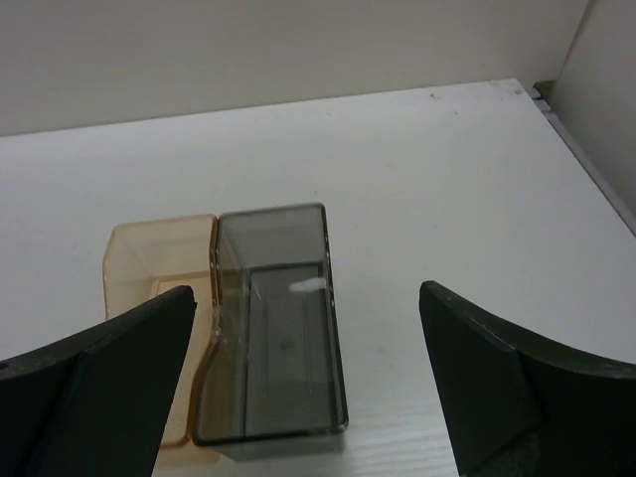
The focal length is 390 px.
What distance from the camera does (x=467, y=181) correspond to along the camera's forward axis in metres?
0.383

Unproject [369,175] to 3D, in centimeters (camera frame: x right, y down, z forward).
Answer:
(5.0, -6.7, 40.0)

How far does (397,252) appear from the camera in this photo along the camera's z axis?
33.6cm

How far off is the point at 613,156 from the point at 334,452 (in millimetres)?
412

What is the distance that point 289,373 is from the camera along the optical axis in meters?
0.277

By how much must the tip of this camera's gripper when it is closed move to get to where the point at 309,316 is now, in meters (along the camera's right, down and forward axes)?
(-0.003, 0.039, 0.156)

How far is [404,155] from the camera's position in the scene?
415 millimetres

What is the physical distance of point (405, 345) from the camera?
0.282 meters

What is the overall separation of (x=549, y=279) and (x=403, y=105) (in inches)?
10.47

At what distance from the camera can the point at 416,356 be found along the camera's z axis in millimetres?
277

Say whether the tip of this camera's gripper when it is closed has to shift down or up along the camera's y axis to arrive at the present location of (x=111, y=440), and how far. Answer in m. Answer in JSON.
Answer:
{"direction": "down", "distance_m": 0.028}

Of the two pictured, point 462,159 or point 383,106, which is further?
point 383,106

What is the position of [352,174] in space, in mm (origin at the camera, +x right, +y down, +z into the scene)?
(33, -68, 403)

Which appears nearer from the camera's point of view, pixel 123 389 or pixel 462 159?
pixel 123 389

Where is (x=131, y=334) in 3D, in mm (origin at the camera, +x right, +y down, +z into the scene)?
(-49, 24, 101)

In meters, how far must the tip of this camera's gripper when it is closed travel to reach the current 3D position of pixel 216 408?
0.118

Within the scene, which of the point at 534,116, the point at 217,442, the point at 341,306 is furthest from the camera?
the point at 534,116

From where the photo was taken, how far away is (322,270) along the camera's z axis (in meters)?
0.331

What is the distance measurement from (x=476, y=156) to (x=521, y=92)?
0.137 meters

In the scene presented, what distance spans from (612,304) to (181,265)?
0.341 metres

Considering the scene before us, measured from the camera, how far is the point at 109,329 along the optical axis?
0.100m

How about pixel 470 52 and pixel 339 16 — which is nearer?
pixel 339 16

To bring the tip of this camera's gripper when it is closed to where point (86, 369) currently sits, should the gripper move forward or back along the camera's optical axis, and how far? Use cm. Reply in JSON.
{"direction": "back", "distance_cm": 6.7}

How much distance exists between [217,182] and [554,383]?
38.8 cm

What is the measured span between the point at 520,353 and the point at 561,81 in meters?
0.534

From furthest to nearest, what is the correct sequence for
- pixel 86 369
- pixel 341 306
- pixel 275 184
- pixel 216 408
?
1. pixel 275 184
2. pixel 341 306
3. pixel 216 408
4. pixel 86 369

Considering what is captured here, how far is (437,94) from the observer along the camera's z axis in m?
0.480
